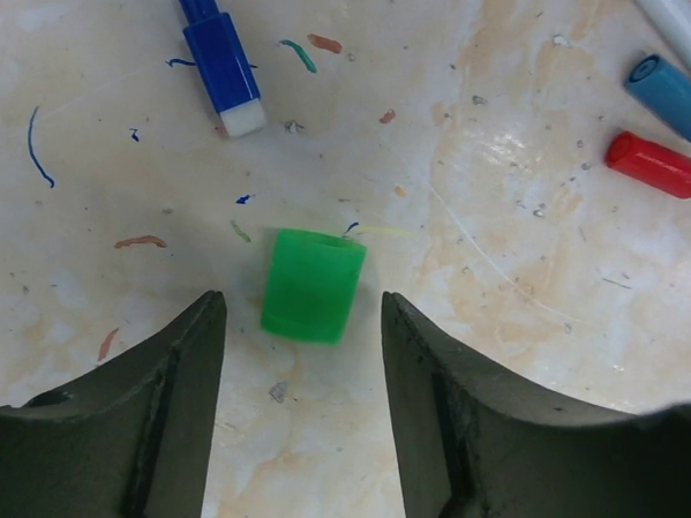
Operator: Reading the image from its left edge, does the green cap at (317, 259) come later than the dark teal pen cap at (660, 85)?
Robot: no
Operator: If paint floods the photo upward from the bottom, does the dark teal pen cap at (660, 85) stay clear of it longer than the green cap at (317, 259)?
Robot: yes
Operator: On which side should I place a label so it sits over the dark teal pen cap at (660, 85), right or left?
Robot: right
